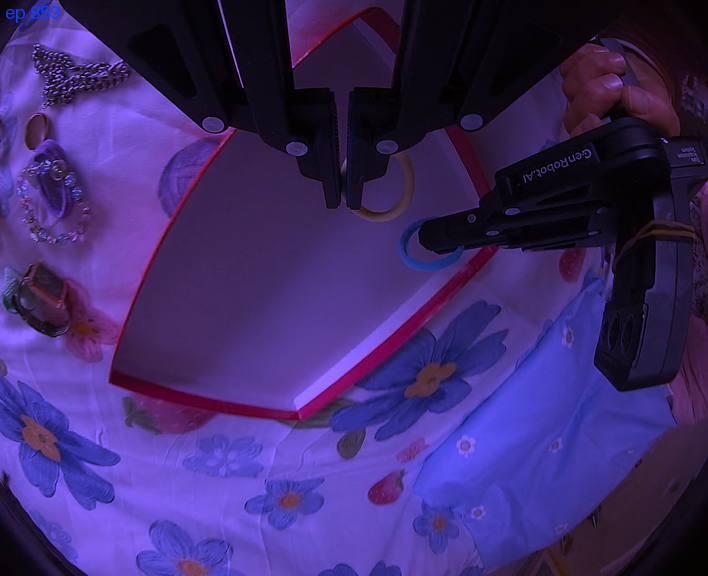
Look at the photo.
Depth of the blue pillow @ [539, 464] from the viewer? 45.0 cm
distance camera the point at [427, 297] 24.5 cm
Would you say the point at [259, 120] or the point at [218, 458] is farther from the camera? the point at [218, 458]
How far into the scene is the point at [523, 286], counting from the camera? 30.5 cm
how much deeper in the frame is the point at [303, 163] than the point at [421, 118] 2.7 cm
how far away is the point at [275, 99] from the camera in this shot 5.7 cm
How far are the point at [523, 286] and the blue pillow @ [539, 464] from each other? 58.2 cm
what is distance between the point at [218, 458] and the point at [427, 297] 33.2 cm
